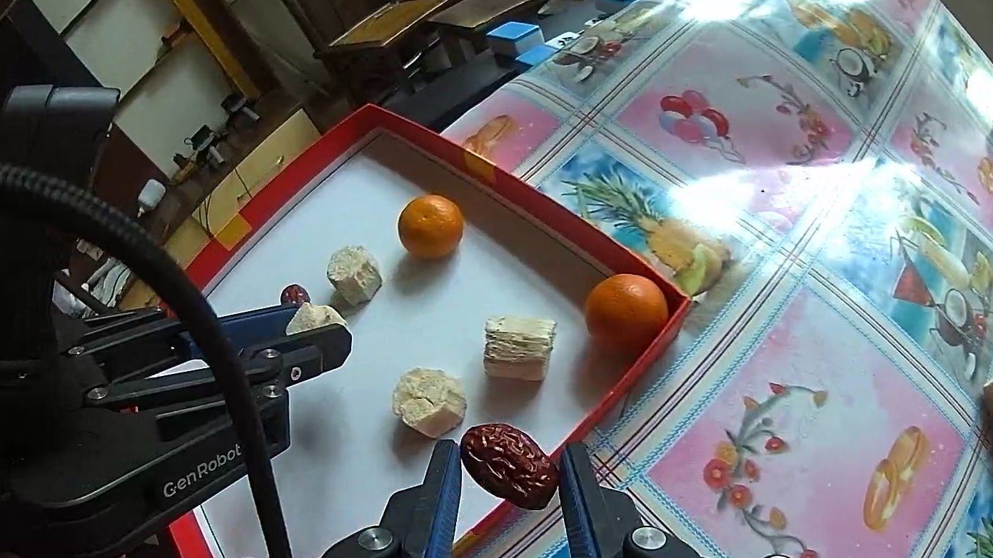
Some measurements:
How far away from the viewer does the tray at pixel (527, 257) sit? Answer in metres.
The tray at pixel (527, 257) sits about 0.221 metres away.
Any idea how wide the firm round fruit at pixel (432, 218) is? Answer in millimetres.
Roughly 33 millimetres.
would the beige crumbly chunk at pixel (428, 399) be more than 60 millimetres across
No.
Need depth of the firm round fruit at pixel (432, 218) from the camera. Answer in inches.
8.2 inches.
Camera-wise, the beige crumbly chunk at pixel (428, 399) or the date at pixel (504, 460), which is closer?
The date is nearer.
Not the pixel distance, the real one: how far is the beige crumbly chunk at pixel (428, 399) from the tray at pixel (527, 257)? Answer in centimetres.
That's roughly 8.9 centimetres.
